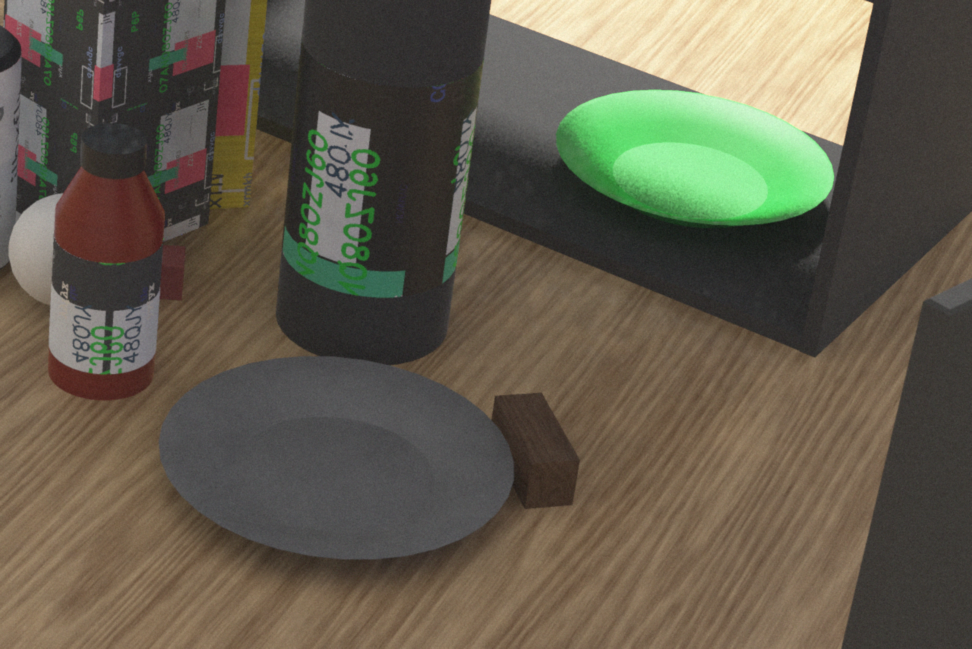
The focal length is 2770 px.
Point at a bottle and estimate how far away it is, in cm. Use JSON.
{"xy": [106, 270], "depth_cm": 128.1}
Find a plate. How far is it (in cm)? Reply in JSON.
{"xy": [694, 158], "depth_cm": 157.7}
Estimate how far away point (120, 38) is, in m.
1.358
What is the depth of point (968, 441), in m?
0.686
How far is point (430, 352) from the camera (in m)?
1.390
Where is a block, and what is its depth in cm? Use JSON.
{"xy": [537, 451], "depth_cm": 128.0}
